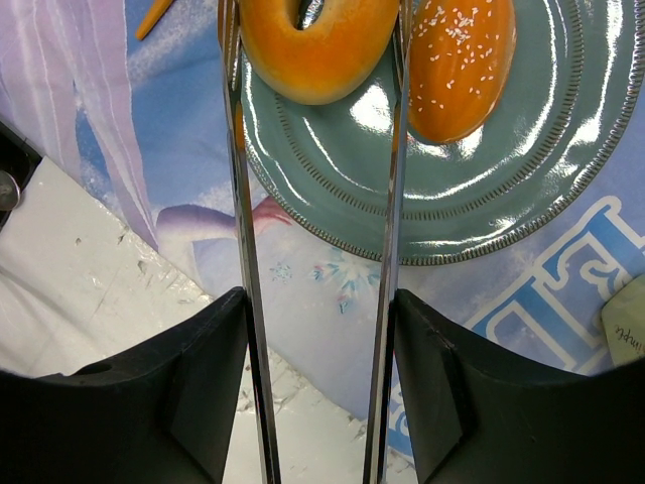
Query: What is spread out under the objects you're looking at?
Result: A blue and purple printed cloth
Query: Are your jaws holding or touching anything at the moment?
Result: The jaws are on either side of the ring-shaped bagel, but it isn't clear whether they are gripping it.
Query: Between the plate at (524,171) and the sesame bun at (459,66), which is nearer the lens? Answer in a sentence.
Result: In the depth comparison of the sesame bun at (459,66) and the plate at (524,171), the closer one is the sesame bun.
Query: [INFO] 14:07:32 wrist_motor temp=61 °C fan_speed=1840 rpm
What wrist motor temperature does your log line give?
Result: 61 °C
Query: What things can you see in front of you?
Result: I can see a green plate, a ring-shaped bagel, a bun with sesame seeds, a printed blue cloth, part of a pale green object and part of an orange object.
